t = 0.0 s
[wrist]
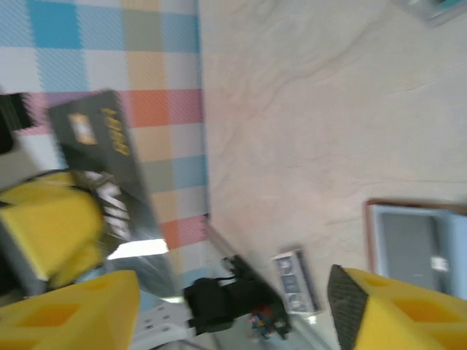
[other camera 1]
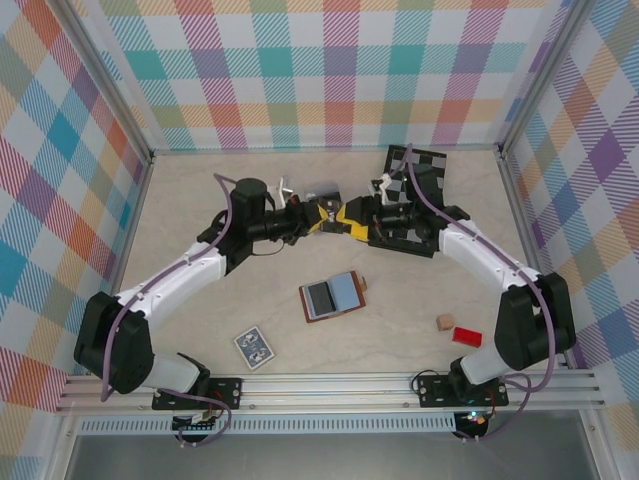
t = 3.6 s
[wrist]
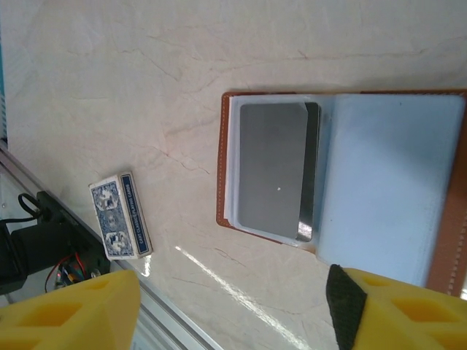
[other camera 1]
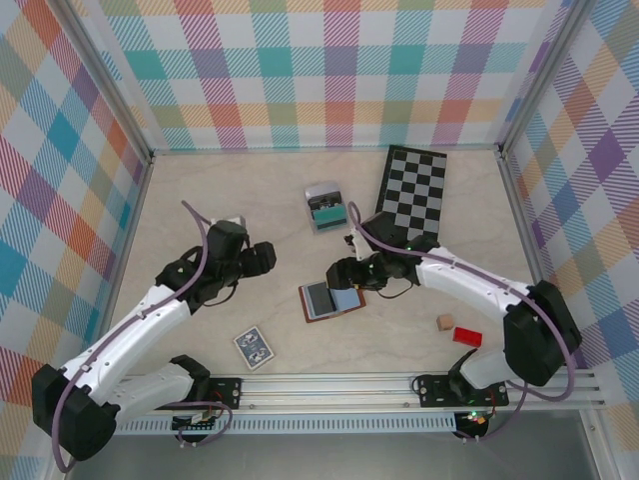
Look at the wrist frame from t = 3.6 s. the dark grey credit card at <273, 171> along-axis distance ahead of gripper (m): 0.101
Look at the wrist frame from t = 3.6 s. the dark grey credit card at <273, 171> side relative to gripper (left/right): right
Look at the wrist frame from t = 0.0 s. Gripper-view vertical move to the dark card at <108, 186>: up
